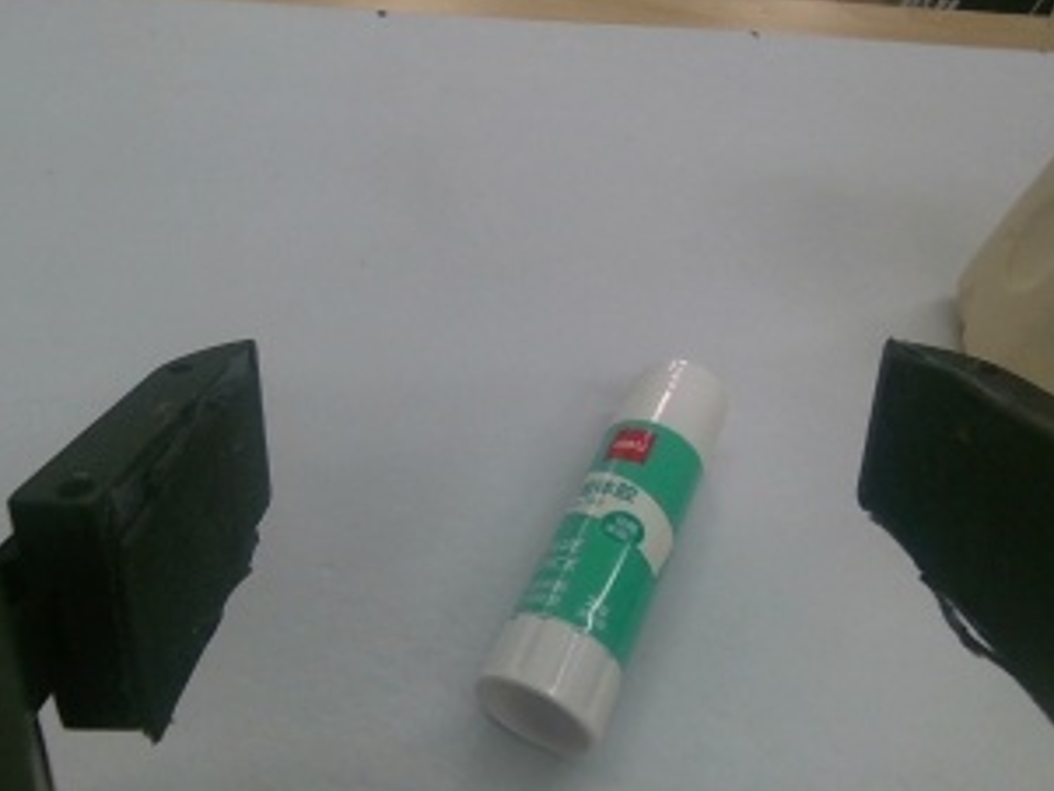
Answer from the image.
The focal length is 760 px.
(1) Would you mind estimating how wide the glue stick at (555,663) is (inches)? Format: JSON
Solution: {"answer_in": 0.8}
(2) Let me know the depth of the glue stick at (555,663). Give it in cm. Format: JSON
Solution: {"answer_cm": 13.8}
